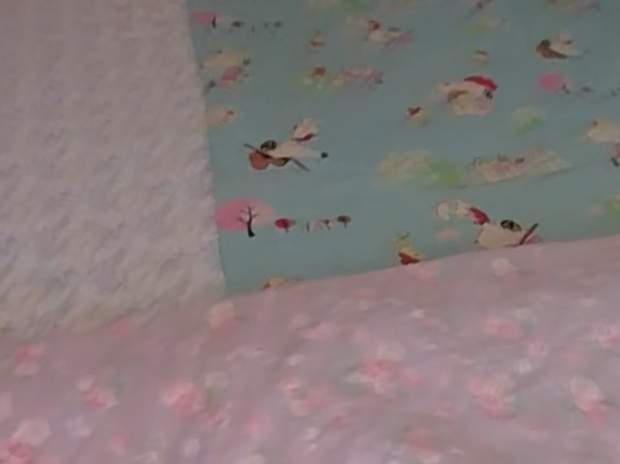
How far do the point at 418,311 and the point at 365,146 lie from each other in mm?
408

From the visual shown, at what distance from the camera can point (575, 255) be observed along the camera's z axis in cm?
80.6

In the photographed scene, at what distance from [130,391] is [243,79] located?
0.660m

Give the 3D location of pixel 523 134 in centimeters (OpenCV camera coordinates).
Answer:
(33.5, -15.3, 109.1)

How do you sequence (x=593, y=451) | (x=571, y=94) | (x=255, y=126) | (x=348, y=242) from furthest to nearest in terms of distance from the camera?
1. (x=571, y=94)
2. (x=255, y=126)
3. (x=348, y=242)
4. (x=593, y=451)

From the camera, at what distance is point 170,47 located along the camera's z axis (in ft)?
4.143

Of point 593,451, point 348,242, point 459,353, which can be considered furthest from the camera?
point 348,242

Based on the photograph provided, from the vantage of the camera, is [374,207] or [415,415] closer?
[415,415]

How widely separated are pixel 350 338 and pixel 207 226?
290 millimetres

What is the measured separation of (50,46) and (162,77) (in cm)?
20.8

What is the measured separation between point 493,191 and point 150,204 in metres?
0.465

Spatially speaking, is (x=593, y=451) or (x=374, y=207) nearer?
(x=593, y=451)

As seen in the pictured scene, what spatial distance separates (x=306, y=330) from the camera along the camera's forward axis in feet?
2.308

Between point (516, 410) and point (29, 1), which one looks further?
point (29, 1)

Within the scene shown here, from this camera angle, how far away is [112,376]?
0.659 m

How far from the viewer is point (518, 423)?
24.13 inches

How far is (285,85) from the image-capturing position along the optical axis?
1.176 metres

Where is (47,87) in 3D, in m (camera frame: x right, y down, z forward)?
(-0.390, -0.219, 1.128)

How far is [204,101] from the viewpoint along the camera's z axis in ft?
3.687

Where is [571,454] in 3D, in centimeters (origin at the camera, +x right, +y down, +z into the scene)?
(21.8, 18.7, 58.8)

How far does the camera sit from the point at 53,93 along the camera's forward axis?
1111 millimetres

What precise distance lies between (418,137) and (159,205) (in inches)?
15.41

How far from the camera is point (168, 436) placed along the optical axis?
0.617 m
